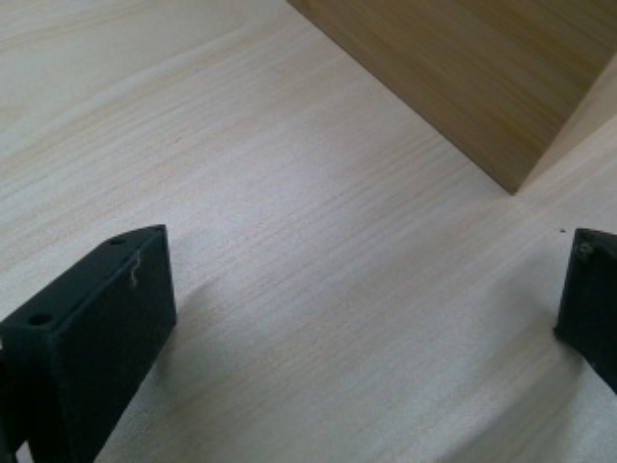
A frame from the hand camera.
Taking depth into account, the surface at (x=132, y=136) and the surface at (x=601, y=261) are 121 millimetres apart.
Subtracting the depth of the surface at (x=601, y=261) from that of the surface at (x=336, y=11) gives 57 millimetres.
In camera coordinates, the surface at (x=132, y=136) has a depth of 128 millimetres.
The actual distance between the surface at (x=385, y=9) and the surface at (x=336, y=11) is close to 22 millimetres.
